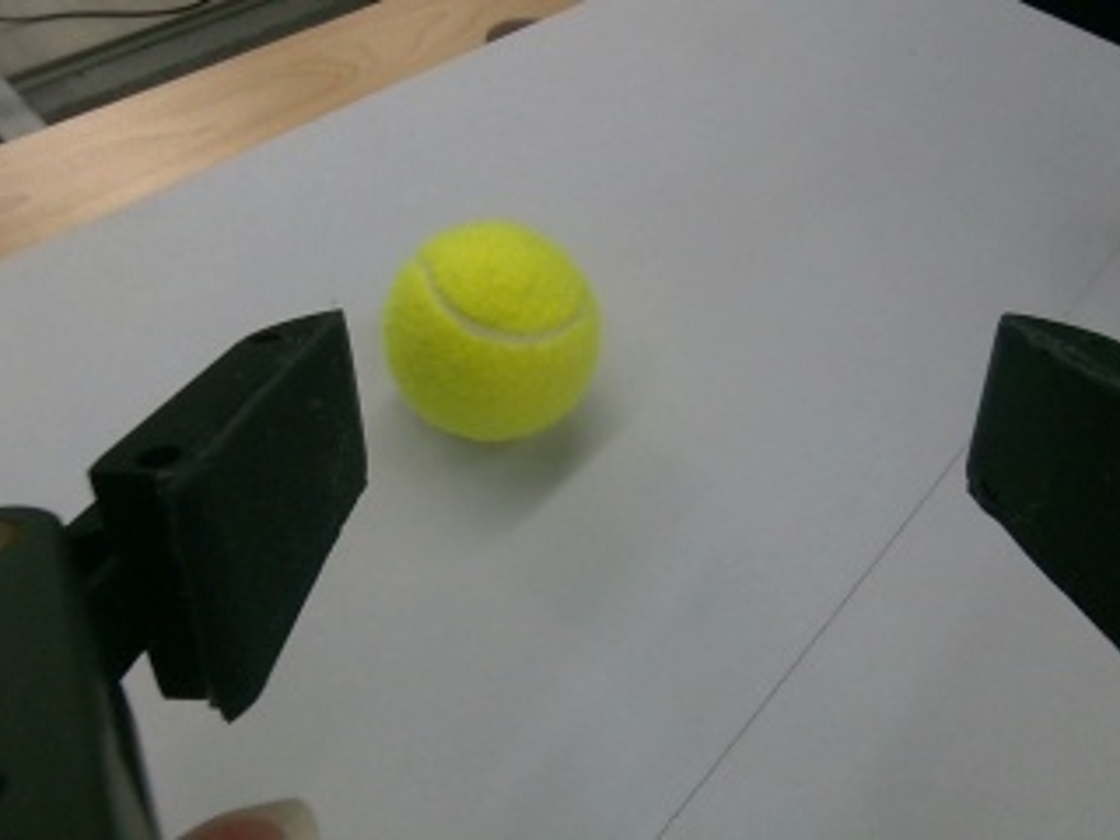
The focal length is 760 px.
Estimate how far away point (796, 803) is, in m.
0.20
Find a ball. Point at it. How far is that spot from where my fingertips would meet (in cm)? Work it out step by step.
Where the fingertips would meet: pixel (652, 387), depth ≈ 10.8 cm
Ball: pixel (495, 327), depth ≈ 20.5 cm
Ahead = object depth - fingertip depth = 20.5 - 10.8 = 9.7 cm
Right of the fingertips ≈ -3.8 cm
Down from the fingertips ≈ -2.0 cm
Total distance = √(ahead² + right² + down²) = √(9.7² + (-3.8)² + (-2.0)²) = 10.6 cm
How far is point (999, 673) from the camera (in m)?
0.22
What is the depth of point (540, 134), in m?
0.35
